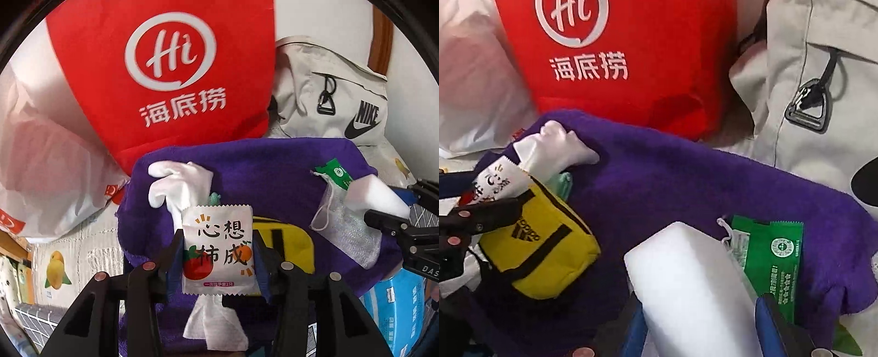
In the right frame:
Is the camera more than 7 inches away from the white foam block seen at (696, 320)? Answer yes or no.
No.
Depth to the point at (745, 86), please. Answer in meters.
0.238
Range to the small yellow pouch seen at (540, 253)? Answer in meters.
0.179
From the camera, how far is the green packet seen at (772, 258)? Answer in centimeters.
18.5
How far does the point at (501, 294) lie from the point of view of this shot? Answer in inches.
7.7
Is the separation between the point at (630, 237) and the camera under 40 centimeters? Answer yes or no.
Yes.
